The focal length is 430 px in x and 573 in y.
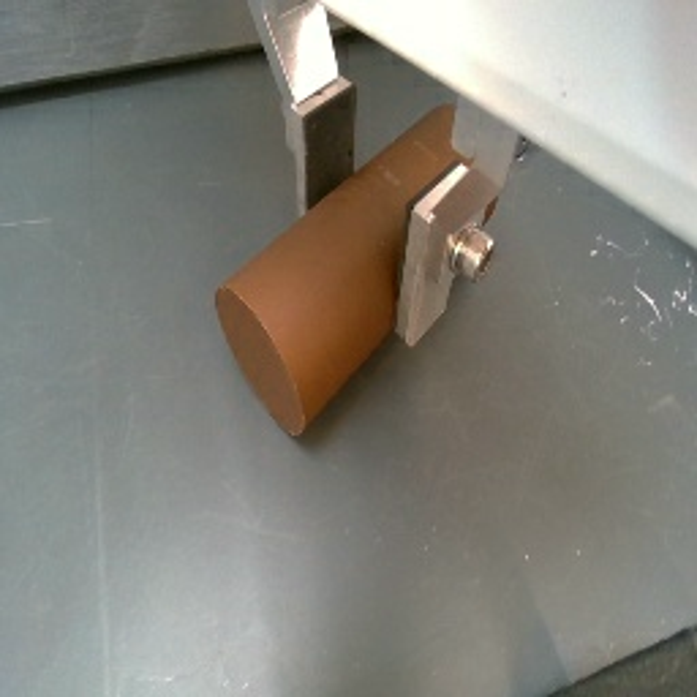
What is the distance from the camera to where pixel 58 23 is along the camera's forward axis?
0.680 feet

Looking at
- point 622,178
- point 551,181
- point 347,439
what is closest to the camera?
point 622,178

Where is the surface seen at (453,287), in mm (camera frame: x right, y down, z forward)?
(45, -19, 170)

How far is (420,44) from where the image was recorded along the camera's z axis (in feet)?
0.262

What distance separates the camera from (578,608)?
11.9cm

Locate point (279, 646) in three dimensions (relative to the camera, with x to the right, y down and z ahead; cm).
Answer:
(-1.6, 5.9, 11.2)

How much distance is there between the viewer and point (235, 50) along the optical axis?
0.765 feet

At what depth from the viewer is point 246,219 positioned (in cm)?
18.3

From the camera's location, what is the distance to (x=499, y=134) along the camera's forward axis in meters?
0.101

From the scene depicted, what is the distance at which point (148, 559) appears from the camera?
0.121 m

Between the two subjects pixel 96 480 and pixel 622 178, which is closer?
pixel 622 178

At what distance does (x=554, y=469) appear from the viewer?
0.137 m

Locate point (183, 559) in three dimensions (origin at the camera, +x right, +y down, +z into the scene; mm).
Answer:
(-45, 45, 121)

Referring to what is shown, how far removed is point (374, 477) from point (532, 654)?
0.056m

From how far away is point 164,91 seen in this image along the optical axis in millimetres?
222

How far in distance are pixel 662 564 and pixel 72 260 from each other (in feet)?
0.724

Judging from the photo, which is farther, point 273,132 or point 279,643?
point 273,132

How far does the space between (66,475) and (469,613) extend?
12.4 cm

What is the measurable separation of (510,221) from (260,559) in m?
0.148

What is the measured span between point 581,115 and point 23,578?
0.154m

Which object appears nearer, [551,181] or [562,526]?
[562,526]

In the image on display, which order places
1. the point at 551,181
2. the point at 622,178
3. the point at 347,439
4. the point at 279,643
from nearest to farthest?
the point at 622,178 < the point at 279,643 < the point at 347,439 < the point at 551,181
